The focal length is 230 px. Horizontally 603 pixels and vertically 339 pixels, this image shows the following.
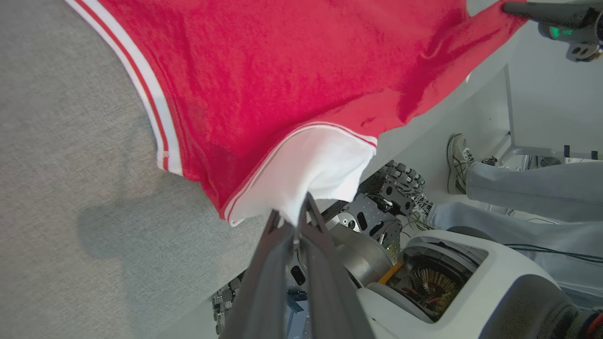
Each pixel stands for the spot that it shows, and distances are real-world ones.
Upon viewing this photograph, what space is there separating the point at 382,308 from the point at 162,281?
0.266 m

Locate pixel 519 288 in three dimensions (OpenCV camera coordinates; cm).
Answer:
(23.9, 11.9, 24.0)

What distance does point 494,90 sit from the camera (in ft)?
3.648

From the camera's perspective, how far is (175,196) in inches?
7.67

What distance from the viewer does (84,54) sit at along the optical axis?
0.147 meters

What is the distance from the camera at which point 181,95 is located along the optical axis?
0.178 m

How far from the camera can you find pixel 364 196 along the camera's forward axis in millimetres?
642

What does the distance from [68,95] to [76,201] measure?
0.074 metres

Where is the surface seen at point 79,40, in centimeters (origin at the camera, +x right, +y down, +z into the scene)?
(-14.9, -9.4, 14.5)

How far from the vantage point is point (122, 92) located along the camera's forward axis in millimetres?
162

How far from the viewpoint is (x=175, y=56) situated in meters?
0.172

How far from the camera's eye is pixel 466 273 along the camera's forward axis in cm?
31.4

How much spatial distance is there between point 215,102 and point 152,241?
129mm

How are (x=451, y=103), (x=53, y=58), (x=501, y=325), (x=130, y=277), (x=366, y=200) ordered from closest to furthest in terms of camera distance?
(x=53, y=58), (x=130, y=277), (x=501, y=325), (x=451, y=103), (x=366, y=200)

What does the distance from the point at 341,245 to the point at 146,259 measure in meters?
0.387

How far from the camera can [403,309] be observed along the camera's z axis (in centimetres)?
29.6

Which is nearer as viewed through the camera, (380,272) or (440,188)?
(380,272)

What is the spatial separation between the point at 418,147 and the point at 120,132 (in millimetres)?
884

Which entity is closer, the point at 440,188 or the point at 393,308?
the point at 393,308

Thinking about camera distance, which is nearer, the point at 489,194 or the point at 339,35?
the point at 339,35

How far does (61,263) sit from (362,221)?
599mm

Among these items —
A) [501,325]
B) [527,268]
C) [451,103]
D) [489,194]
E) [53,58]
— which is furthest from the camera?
[489,194]

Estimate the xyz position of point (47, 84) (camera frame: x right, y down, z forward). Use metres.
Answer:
(-0.167, -0.063, 0.140)
